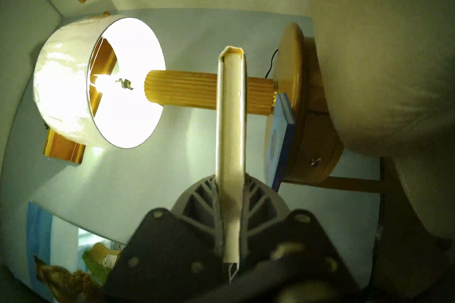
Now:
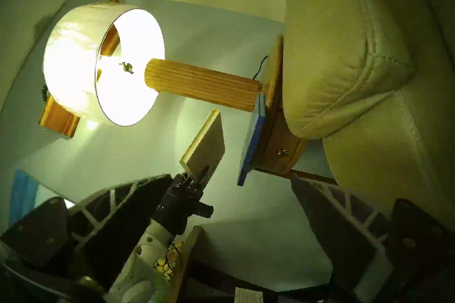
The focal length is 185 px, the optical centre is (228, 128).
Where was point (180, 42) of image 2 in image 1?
[180, 50]
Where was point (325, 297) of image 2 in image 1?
[363, 302]
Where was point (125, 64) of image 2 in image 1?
[122, 80]
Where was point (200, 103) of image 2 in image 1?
[209, 112]
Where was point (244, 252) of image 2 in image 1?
hidden
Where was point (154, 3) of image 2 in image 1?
[148, 13]
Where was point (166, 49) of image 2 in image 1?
[166, 58]
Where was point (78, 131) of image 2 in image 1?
[85, 157]
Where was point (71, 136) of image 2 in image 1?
[80, 163]
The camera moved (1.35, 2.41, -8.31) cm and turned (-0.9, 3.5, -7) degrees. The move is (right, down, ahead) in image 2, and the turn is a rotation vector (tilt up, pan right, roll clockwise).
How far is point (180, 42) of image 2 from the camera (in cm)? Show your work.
Same point in image 1: (180, 50)
Lens distortion: small
Corrected for the turn = (180, 50) rotated by (0.9, -3.5, 7) degrees = (178, 39)
Shift in y = 39 - 42 = -3 px, too small to triangulate
Depth by eye ≈ 117.5 cm
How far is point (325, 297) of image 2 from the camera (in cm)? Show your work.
Same point in image 1: (363, 302)
Lens distortion: too large to triangulate
Depth by eye ≈ 72.1 cm
